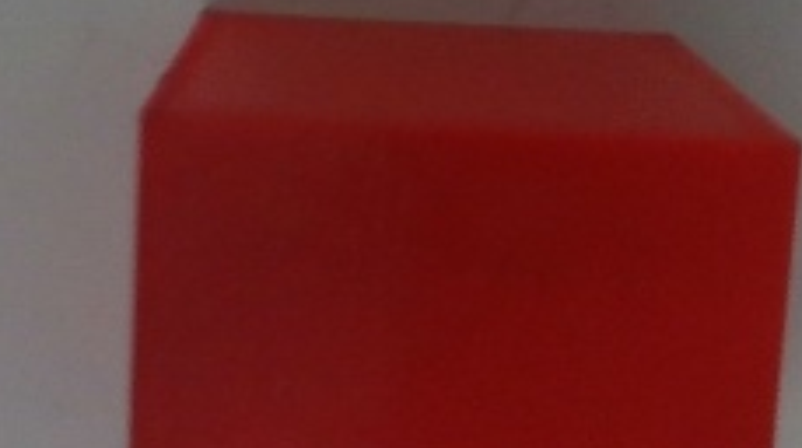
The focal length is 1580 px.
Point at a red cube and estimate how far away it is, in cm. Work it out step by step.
Pixel: (460, 362)
Edges: (136, 350), (780, 370)
Size in the image = √((780 - 136)² + (370 - 350)²) = 644 px
True size ≈ 5.0 cm
Depth = focal length × true size / size in the image = 1580 × 5.0 / 644 = 12.3 cm
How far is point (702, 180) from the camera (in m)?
0.120
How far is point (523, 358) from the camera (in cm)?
12.0
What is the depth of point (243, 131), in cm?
11.6
